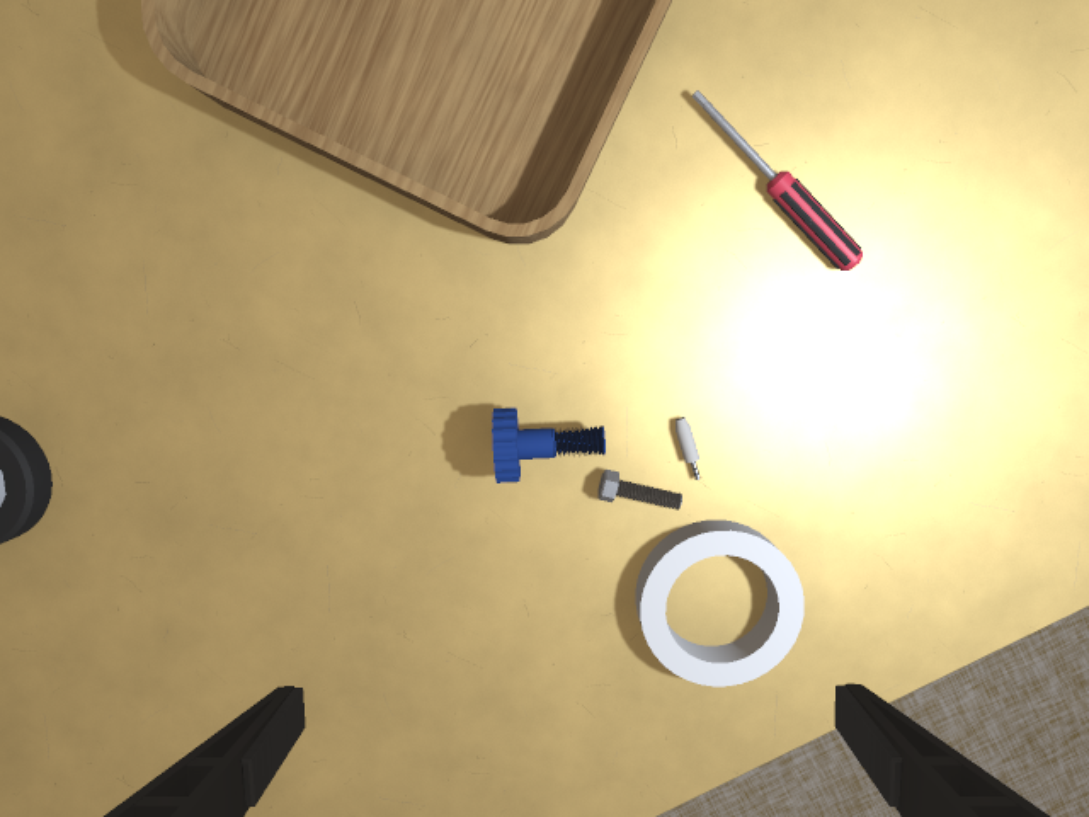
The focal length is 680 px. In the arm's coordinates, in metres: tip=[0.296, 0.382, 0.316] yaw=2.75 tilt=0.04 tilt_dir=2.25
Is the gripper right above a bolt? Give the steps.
Bolt: at (535, 443)
Where the gripper would land: (546, 419)
Error right in the image ≈ -0.007 m
Error up in the image ≈ -0.009 m
Image right, in the arm's axes = (cos(yaw), sin(yaw)) = (cos(2.75), sin(2.75)) = (-0.924, 0.382)
Image up, in the arm's axes = (-sin(yaw), cos(yaw)) = (-0.382, -0.924)
Move = error right × image right + error up × image up = -0.007 × (-0.924, 0.382) + (-0.009) × (-0.382, -0.924) = (0.010, 0.006) m
Target = tip + move = (0.296, 0.382) + (0.010, 0.006) = (0.306, 0.388) m
Length of the move = √(0.010² + 0.006²) = 0.012 m
Lined up (within 0.02 m)? 0.012 < 0.02, so yes
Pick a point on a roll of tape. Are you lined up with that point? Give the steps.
Roll of tape: at (742, 651)
Where the gripper would land: (546, 419)
Error right in the image ≈ 0.132 m
Error up in the image ≈ -0.162 m
Image right, in the arm's axes = (cos(yaw), sin(yaw)) = (cos(2.75), sin(2.75)) = (-0.924, 0.382)
Image up, in the arm's axes = (-sin(yaw), cos(yaw)) = (-0.382, -0.924)
Move = error right × image right + error up × image up = 0.132 × (-0.924, 0.382) + (-0.162) × (-0.382, -0.924) = (-0.060, 0.200) m
Target = tip + move = (0.296, 0.382) + (-0.060, 0.200) = (0.236, 0.582) m
Length of the move = √((-0.060)² + 0.200²) = 0.209 m
Lined up (within 0.02 m)? 0.209 ≥ 0.02, so no
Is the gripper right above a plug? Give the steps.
Plug: at (688, 445)
Where the gripper would land: (546, 419)
Error right in the image ≈ 0.094 m
Error up in the image ≈ -0.018 m
Image right, in the arm's axes = (cos(yaw), sin(yaw)) = (cos(2.75), sin(2.75)) = (-0.924, 0.382)
Image up, in the arm's axes = (-sin(yaw), cos(yaw)) = (-0.382, -0.924)
Move = error right × image right + error up × image up = 0.094 × (-0.924, 0.382) + (-0.018) × (-0.382, -0.924) = (-0.080, 0.053) m
Target = tip + move = (0.296, 0.382) + (-0.080, 0.053) = (0.216, 0.435) m
Length of the move = √((-0.080)² + 0.053²) = 0.096 m
Lined up (within 0.02 m)? 0.096 ≥ 0.02, so no
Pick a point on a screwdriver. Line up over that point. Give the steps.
Screwdriver: at (797, 201)
Where the gripper would land: (546, 419)
Error right in the image ≈ 0.160 m
Error up in the image ≈ 0.136 m
Image right, in the arm's axes = (cos(yaw), sin(yaw)) = (cos(2.75), sin(2.75)) = (-0.924, 0.382)
Image up, in the arm's axes = (-sin(yaw), cos(yaw)) = (-0.382, -0.924)
Move = error right × image right + error up × image up = 0.160 × (-0.924, 0.382) + 0.136 × (-0.382, -0.924) = (-0.200, -0.065) m
Target = tip + move = (0.296, 0.382) + (-0.200, -0.065) = (0.096, 0.317) m
Length of the move = √((-0.200)² + (-0.065)²) = 0.210 m
Already lined up (within 0.02 m)? 0.210 ≥ 0.02, so no
